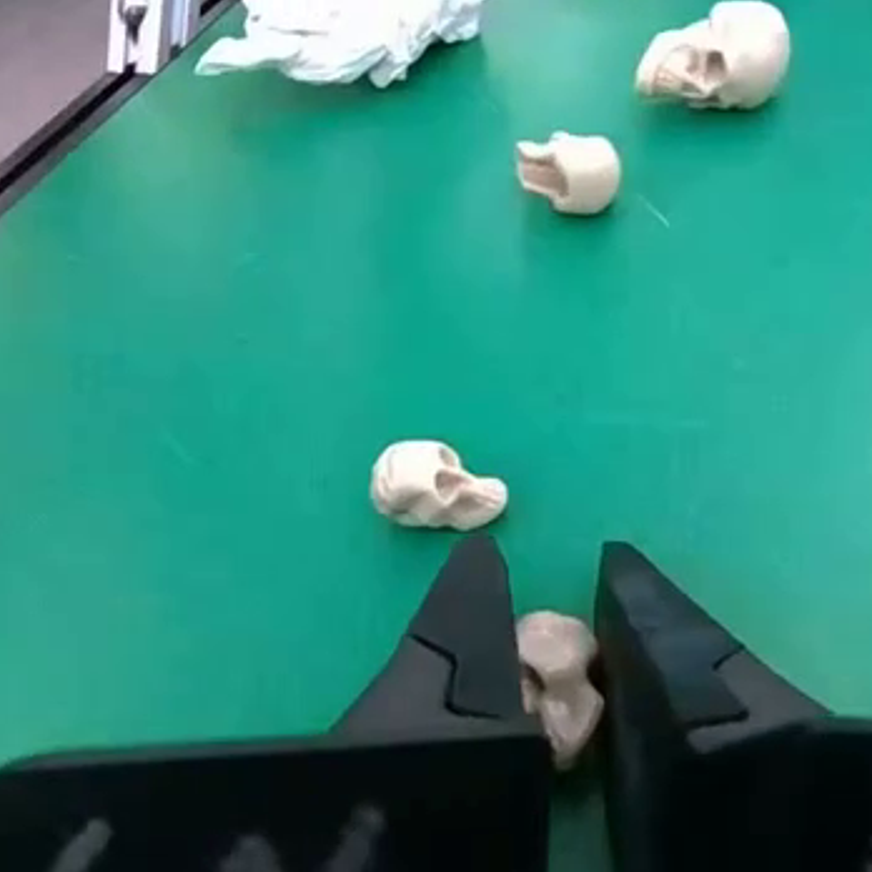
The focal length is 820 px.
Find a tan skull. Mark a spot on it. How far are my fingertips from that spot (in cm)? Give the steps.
Where the fingertips would meet: pixel (553, 585), depth ≈ 10.9 cm
Tan skull: pixel (560, 682), depth ≈ 9.3 cm
Ahead = object depth - fingertip depth = 9.3 - 10.9 = -1.6 cm
Right of the fingertips ≈ -0.1 cm
Down from the fingertips ≈ 0.8 cm
Total distance = √(ahead² + right² + down²) = √((-1.6)² + (-0.1)² + 0.8²) = 1.8 cm
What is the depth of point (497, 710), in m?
0.065
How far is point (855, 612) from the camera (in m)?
0.103
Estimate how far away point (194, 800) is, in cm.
3.7
